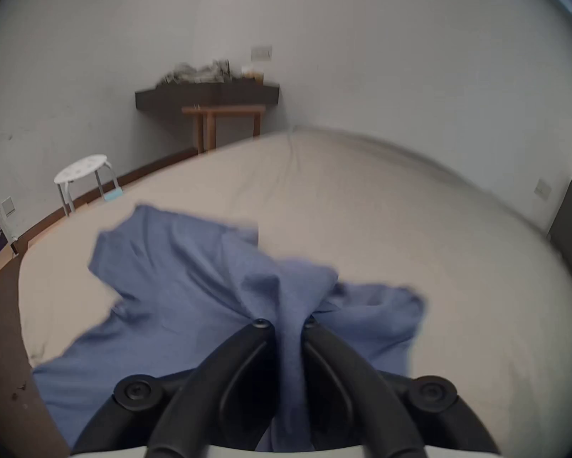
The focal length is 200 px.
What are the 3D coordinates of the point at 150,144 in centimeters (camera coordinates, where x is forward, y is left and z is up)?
(138.5, 116.6, 71.7)

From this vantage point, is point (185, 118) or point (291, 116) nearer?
point (291, 116)

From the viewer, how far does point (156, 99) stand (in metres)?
0.97

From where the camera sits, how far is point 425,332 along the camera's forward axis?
0.20 meters

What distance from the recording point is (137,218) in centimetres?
27.5

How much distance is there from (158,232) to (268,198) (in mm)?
224

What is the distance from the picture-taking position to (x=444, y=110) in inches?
31.02

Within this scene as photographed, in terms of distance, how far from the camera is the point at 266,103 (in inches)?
44.58

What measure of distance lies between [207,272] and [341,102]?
1.28 m

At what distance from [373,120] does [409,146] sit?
272 millimetres

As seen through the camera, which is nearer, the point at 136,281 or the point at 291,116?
the point at 136,281

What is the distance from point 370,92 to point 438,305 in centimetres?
120.3

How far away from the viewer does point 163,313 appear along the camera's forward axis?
6.59 inches

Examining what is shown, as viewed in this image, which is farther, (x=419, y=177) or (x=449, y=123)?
(x=449, y=123)

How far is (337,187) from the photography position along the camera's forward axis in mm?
496

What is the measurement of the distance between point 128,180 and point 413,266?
189.6 cm

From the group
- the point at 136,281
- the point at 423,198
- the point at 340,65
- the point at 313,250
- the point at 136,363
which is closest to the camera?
the point at 136,363

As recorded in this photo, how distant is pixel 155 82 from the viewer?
1.12 metres

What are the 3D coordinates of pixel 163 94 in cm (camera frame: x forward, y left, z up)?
(92.9, 77.3, 83.6)

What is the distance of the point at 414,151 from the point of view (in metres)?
1.01

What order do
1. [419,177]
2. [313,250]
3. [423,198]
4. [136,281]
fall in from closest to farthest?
[136,281] → [313,250] → [423,198] → [419,177]

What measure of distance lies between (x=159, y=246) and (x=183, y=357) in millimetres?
147

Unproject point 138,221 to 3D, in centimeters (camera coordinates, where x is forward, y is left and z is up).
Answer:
(26.6, 23.4, 1.0)
